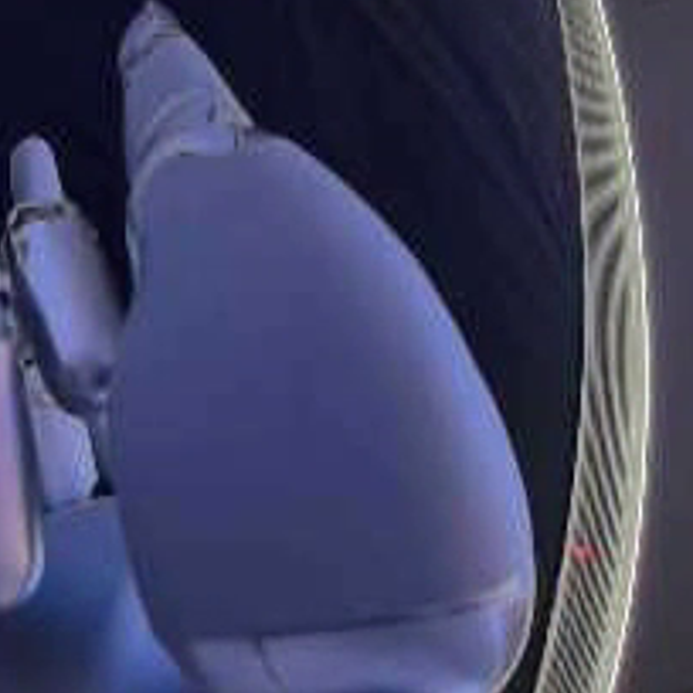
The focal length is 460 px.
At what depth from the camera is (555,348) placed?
5.356 feet

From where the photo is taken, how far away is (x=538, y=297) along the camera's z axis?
1.542 m

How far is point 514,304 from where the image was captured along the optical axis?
1.407 meters

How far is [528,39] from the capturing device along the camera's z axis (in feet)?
5.800
